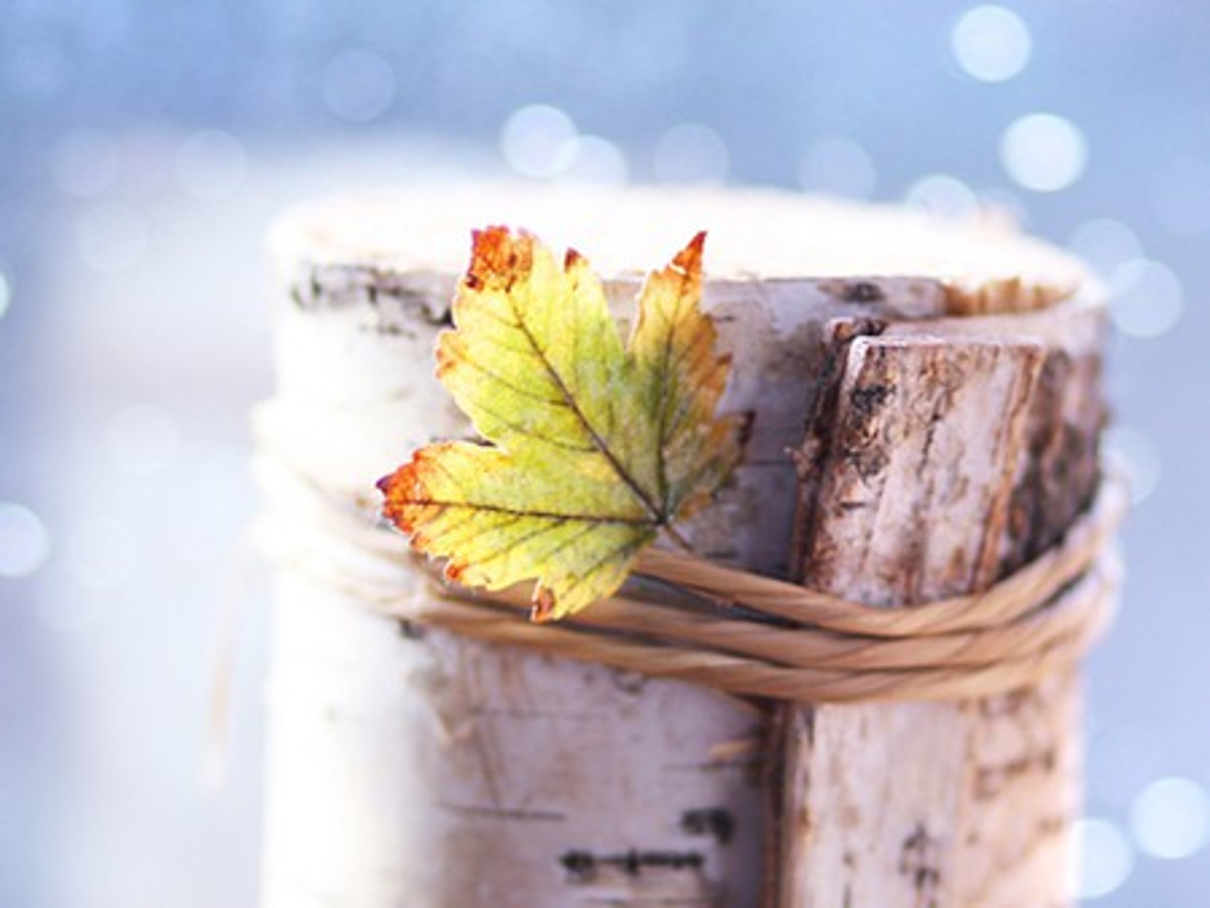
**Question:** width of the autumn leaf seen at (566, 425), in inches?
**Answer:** 1.7 inches

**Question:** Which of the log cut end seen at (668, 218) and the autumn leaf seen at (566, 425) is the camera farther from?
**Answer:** The log cut end

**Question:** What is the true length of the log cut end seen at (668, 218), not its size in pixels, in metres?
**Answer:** 0.104 metres

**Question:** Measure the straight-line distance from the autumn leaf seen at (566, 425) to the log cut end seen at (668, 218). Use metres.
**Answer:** 0.074 metres

